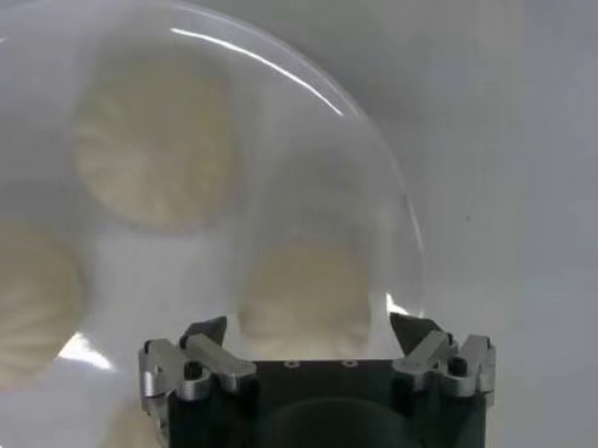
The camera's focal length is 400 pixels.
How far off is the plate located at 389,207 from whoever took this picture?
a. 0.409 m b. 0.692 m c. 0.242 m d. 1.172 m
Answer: c
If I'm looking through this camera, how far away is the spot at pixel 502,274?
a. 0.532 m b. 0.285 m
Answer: b
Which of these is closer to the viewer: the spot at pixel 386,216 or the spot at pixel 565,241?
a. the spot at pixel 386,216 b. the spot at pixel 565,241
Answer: a
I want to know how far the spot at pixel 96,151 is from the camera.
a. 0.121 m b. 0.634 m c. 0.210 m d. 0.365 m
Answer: c
